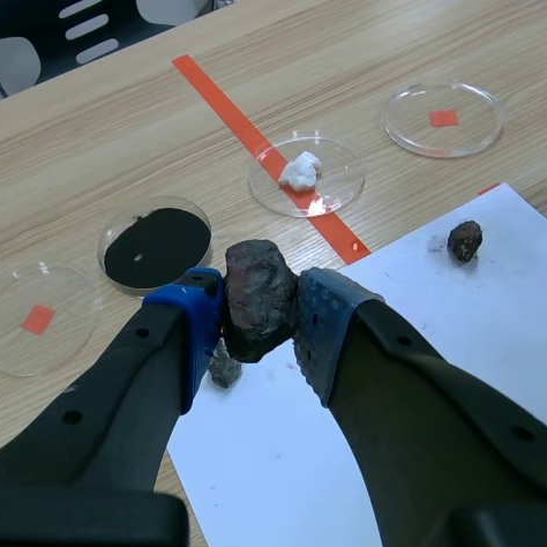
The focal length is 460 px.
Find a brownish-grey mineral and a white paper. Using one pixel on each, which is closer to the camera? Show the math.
Brownish-grey mineral: pixel (464, 239), depth ~ 28.7 cm
White paper: pixel (264, 462), depth ~ 24.8 cm
Depths: 24.8 < 28.7
Closer to the camera: white paper
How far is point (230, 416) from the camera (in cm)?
26.5
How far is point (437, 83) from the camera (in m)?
0.398
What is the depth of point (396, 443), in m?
0.093
